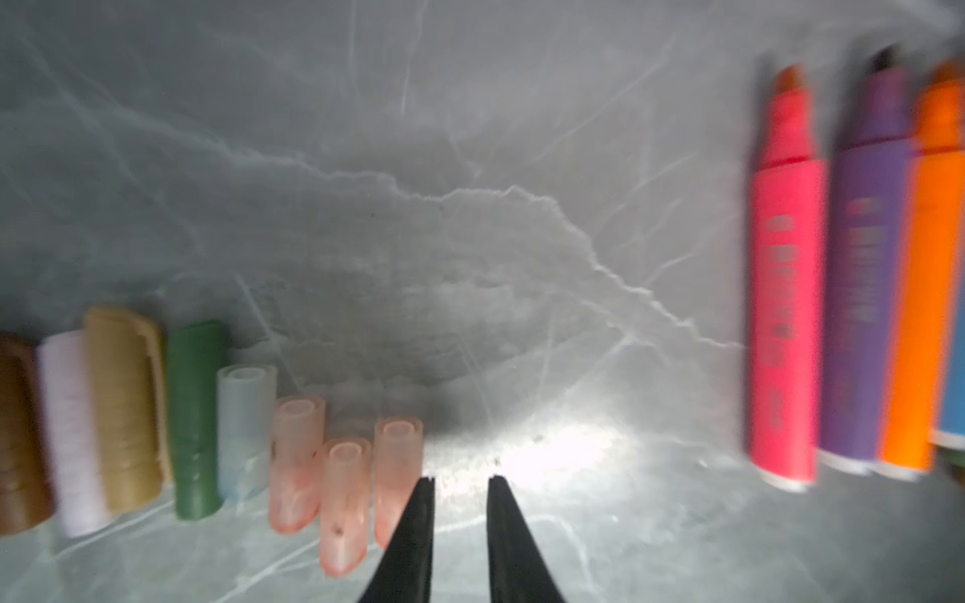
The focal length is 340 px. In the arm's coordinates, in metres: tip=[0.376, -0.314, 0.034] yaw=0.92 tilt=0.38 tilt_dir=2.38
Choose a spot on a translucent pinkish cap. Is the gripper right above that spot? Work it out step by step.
Translucent pinkish cap: pixel (347, 463)
Going straight down, the gripper lands at: (457, 455)
Gap right in the picture ≈ -0.034 m
Gap up in the picture ≈ 0.004 m
Picture right, in the arm's axes = (cos(yaw), sin(yaw)) = (cos(0.92), sin(0.92)) = (0.606, 0.796)
Picture up, in the arm's axes = (-sin(yaw), cos(yaw)) = (-0.796, 0.606)
Move = gap right * picture right + gap up * picture up = -0.034 * (0.606, 0.796) + 0.004 * (-0.796, 0.606) = (-0.024, -0.025) m
New position = tip + move = (0.376, -0.314) + (-0.024, -0.025) = (0.352, -0.339) m
Length of the move = sqrt((-0.024)^2 + (-0.025)^2) = 0.035 m
Lined up (within 0.02 m)? 0.035 >= 0.02, so no
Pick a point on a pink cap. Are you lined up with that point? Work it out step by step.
Pink cap: pixel (299, 411)
Going straight down, the gripper lands at: (457, 455)
Gap right in the picture ≈ -0.049 m
Gap up in the picture ≈ 0.019 m
Picture right, in the arm's axes = (cos(yaw), sin(yaw)) = (cos(0.92), sin(0.92)) = (0.606, 0.796)
Picture up, in the arm's axes = (-sin(yaw), cos(yaw)) = (-0.796, 0.606)
Move = gap right * picture right + gap up * picture up = -0.049 * (0.606, 0.796) + 0.019 * (-0.796, 0.606) = (-0.045, -0.027) m
New position = tip + move = (0.376, -0.314) + (-0.045, -0.027) = (0.331, -0.341) m
Length of the move = sqrt((-0.045)^2 + (-0.027)^2) = 0.052 m
Lined up (within 0.02 m)? 0.052 >= 0.02, so no
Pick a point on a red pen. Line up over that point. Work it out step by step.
Red pen: pixel (789, 179)
Going straight down, the gripper lands at: (457, 455)
Gap right in the picture ≈ 0.099 m
Gap up in the picture ≈ 0.085 m
Picture right, in the arm's axes = (cos(yaw), sin(yaw)) = (cos(0.92), sin(0.92)) = (0.606, 0.796)
Picture up, in the arm's axes = (-sin(yaw), cos(yaw)) = (-0.796, 0.606)
Move = gap right * picture right + gap up * picture up = 0.099 * (0.606, 0.796) + 0.085 * (-0.796, 0.606) = (-0.008, 0.130) m
New position = tip + move = (0.376, -0.314) + (-0.008, 0.130) = (0.368, -0.184) m
Length of the move = sqrt((-0.008)^2 + 0.130^2) = 0.130 m
Lined up to begin with (within 0.02 m)? 0.130 >= 0.02, so no
